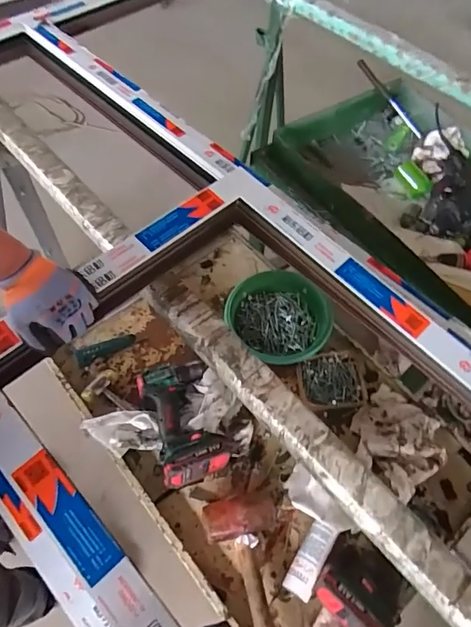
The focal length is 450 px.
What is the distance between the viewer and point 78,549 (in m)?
0.485

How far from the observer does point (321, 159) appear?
4.160ft

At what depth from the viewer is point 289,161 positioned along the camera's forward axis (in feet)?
3.749

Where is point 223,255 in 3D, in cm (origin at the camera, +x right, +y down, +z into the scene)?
(-3.1, -14.9, 114.4)

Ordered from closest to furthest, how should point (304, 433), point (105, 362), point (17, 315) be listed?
point (17, 315) → point (304, 433) → point (105, 362)

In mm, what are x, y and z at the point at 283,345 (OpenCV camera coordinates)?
(105, 70, 970)

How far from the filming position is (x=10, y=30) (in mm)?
1119

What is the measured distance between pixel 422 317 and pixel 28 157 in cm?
85.4

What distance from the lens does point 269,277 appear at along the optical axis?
1031mm

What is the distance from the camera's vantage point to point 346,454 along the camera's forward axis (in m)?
0.641

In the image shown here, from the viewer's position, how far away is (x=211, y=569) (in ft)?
2.495

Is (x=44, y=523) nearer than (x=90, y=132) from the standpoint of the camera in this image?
Yes

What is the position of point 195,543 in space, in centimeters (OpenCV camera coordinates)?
(-6.9, 40.3, 77.9)

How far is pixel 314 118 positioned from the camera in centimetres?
120.2

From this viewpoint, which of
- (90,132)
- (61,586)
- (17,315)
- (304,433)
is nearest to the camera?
(61,586)

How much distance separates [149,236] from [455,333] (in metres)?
0.494

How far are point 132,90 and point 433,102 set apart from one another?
0.860m

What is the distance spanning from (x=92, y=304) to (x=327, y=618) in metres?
0.618

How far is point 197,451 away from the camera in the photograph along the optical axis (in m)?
0.774

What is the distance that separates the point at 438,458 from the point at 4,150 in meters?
1.233

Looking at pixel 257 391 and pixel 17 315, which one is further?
pixel 257 391

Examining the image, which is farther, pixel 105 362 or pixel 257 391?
pixel 105 362

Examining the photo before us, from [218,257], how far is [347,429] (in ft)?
1.699
